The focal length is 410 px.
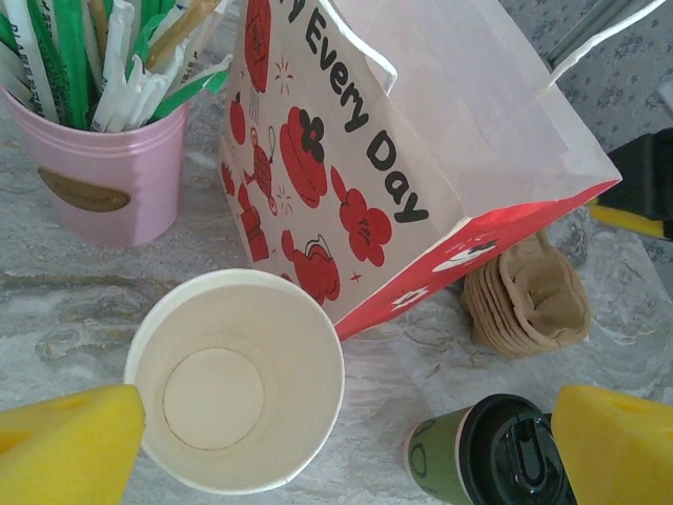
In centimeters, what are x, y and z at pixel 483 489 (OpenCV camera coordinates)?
(9.5, 15.8, 27.4)

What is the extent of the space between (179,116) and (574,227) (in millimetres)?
577

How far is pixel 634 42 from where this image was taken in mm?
727

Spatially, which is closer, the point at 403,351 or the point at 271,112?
the point at 271,112

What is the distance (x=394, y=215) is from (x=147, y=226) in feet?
0.811

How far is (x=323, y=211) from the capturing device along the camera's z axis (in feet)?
0.776

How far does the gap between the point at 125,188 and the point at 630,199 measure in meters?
0.356

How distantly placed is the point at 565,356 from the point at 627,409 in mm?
491

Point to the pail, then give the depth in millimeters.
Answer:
(100,169), 256 millimeters

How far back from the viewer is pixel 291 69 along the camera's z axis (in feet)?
0.729

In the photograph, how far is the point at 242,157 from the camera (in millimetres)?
337

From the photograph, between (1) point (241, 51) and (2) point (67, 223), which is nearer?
(1) point (241, 51)

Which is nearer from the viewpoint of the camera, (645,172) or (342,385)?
(342,385)

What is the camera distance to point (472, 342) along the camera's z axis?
46.0 cm

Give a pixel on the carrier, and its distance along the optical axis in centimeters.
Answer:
[531, 305], 44.2 centimeters

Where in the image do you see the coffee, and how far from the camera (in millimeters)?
(489, 463), 273 millimeters

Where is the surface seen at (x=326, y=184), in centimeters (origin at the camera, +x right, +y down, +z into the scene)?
(-0.8, -3.7, 22.4)

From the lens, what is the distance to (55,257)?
1.102 feet

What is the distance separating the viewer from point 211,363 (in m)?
0.259

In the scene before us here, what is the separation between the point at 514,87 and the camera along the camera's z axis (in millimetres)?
238
